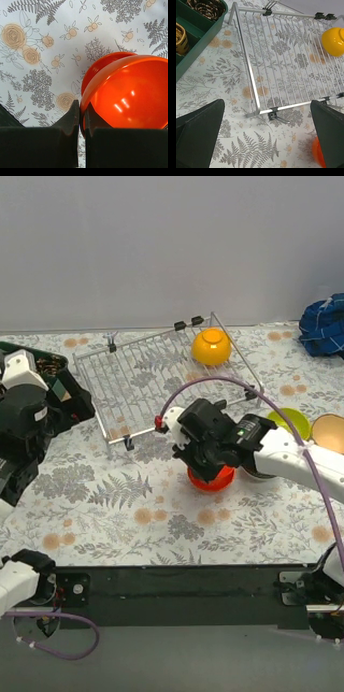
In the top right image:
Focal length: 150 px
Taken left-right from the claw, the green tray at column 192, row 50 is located 16.4 centimetres left.
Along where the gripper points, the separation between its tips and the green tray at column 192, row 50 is 17.9 centimetres.
